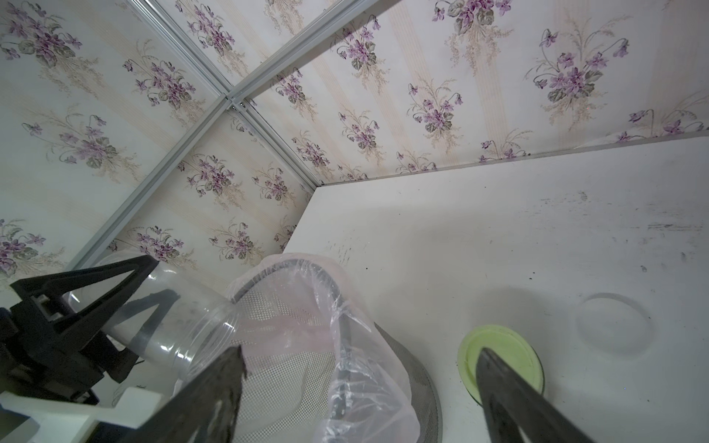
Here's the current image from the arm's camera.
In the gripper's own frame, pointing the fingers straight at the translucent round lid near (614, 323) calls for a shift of 324 millimeters to the right and 161 millimeters down.
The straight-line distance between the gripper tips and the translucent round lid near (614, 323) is 398 millimeters.
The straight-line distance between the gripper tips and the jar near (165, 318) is 219 millimeters.
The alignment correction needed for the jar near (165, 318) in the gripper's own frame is 175 millimeters to the left and 87 millimeters down.
